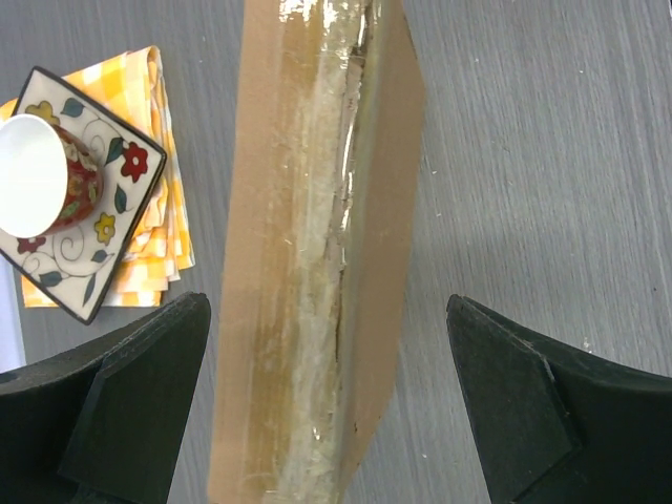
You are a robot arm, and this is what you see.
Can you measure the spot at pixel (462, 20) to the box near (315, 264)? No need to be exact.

about 26 centimeters

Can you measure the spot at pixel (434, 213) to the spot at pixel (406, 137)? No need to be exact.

about 9 centimeters

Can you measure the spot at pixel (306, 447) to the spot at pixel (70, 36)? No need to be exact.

about 53 centimeters

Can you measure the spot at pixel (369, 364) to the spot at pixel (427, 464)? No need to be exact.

about 17 centimeters

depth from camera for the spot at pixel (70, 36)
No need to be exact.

about 47 centimeters

